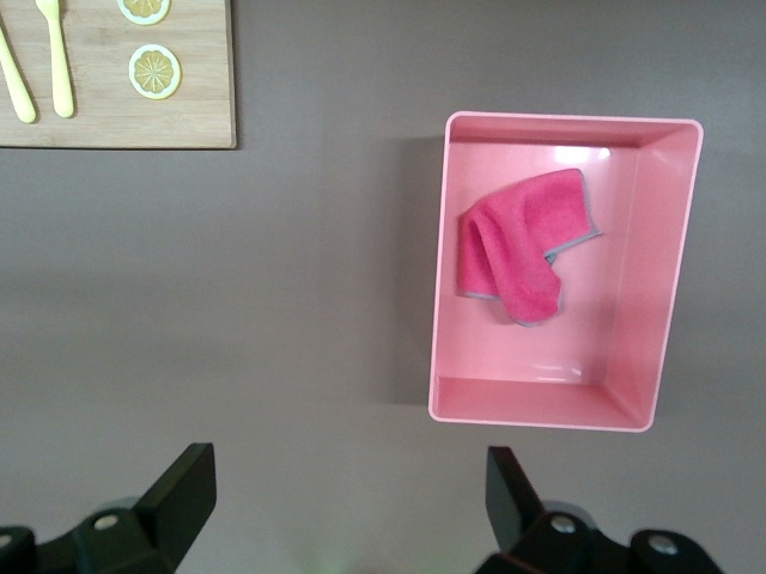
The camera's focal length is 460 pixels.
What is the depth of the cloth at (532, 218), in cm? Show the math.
Real size ≈ 16.4 cm
Edge pixels: (492, 297), (556, 171)
Apparent size = √((556 - 492)² + (297 - 171)²) = 141 px
Distance = focal length · real size / apparent size = 460 · 16.4 / 141 = 53.5 cm
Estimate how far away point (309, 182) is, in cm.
56.1
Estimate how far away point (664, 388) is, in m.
0.59
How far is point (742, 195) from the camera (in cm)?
53.7
